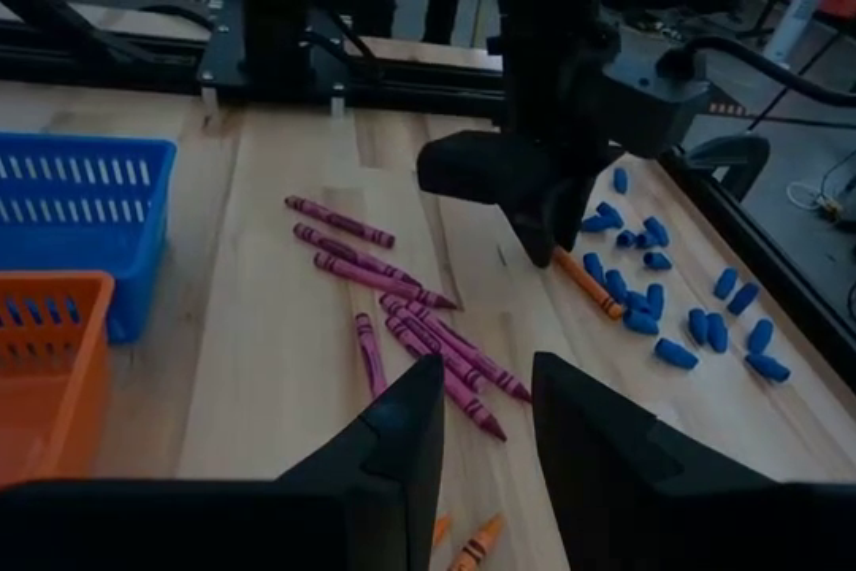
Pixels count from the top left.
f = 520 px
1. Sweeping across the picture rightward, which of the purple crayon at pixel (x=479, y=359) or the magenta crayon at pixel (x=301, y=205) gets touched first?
the magenta crayon
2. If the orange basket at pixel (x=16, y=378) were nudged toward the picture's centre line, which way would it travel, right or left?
right
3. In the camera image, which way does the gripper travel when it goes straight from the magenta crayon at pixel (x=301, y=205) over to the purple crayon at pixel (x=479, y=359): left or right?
right
